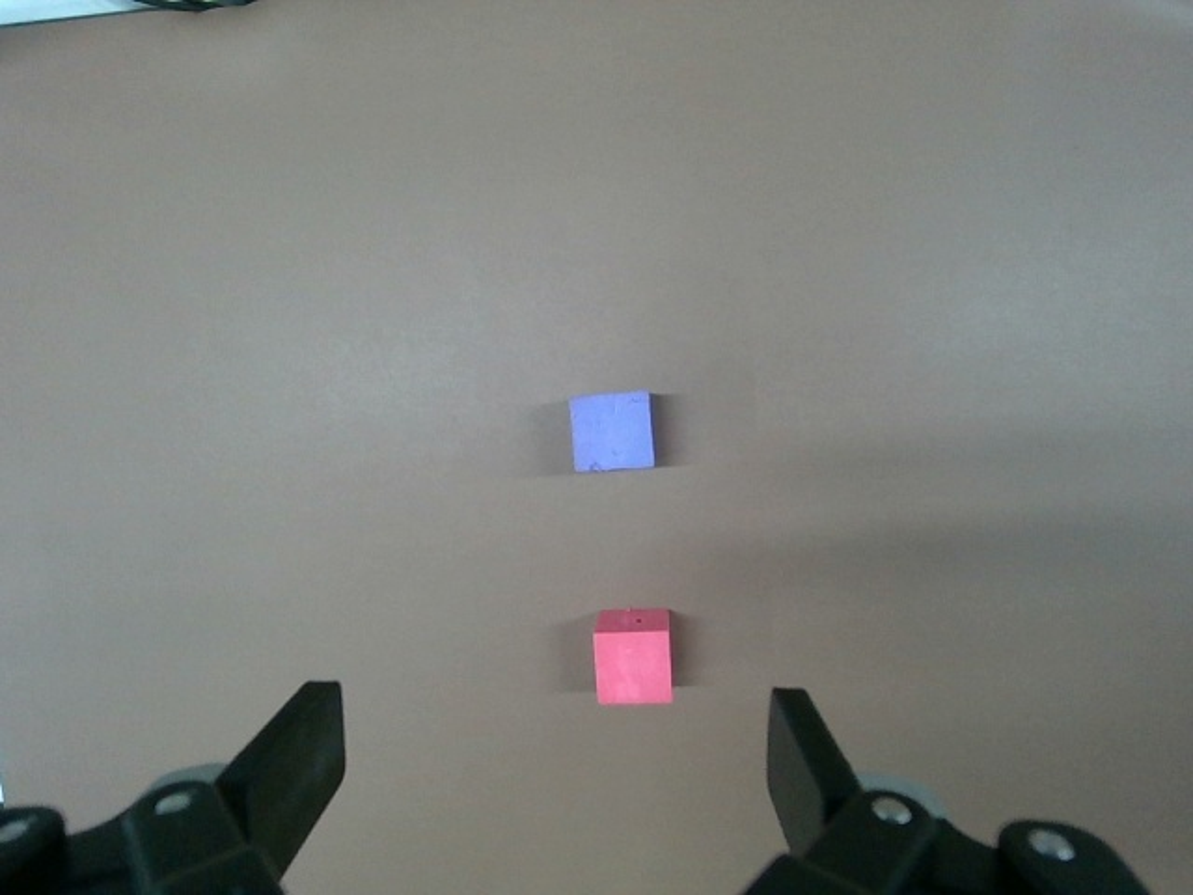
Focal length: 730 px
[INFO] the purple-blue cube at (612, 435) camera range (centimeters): 56
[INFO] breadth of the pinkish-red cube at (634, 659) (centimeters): 6
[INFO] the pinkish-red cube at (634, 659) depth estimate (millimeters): 574
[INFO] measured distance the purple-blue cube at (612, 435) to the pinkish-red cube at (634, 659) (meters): 0.18
